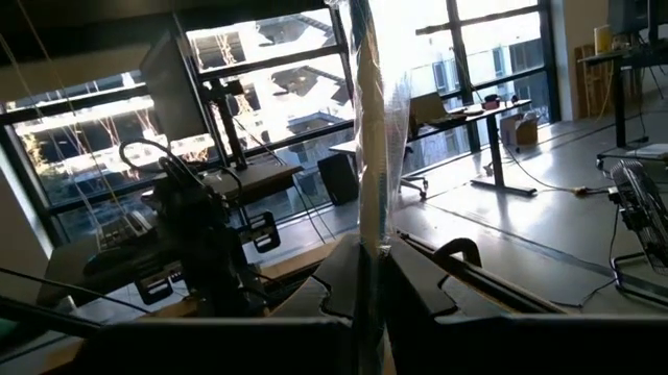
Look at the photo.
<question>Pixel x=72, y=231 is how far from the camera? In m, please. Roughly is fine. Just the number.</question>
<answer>3.1</answer>
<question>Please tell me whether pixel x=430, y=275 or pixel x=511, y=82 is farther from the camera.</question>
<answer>pixel x=511, y=82</answer>
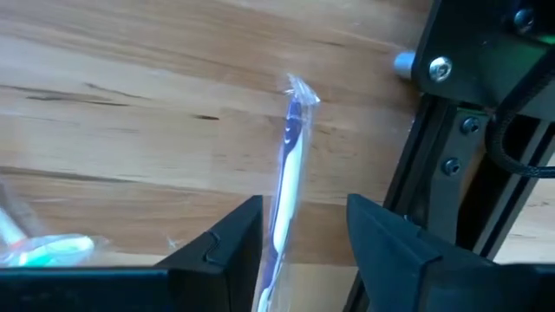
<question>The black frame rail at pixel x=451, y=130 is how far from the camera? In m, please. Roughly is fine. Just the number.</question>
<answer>0.1</answer>
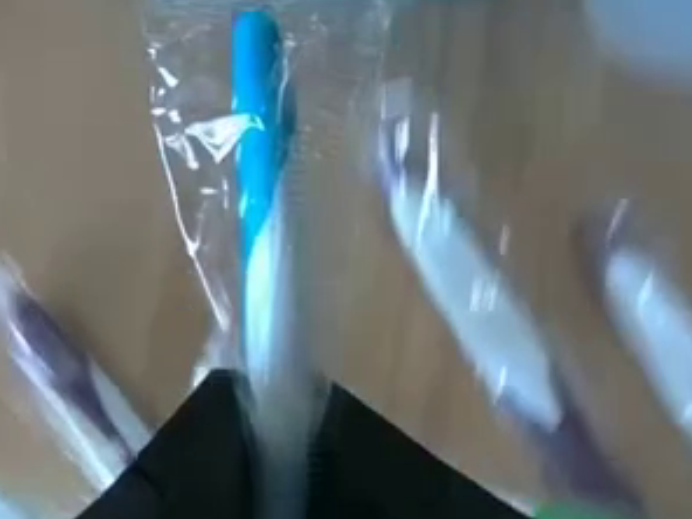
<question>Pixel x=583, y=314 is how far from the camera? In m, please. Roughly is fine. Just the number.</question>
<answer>0.2</answer>
